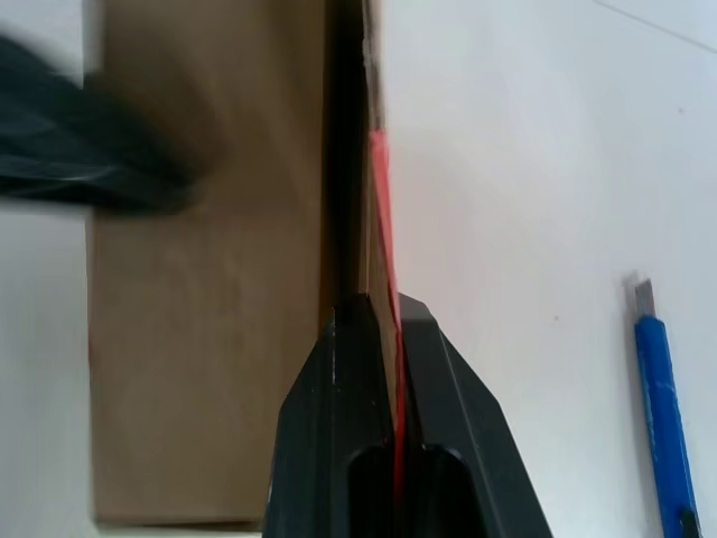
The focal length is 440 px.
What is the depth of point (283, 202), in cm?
10.9
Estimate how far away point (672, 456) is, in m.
0.203
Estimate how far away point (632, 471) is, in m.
0.207
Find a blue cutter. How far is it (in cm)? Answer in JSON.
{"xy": [663, 417], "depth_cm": 21.0}
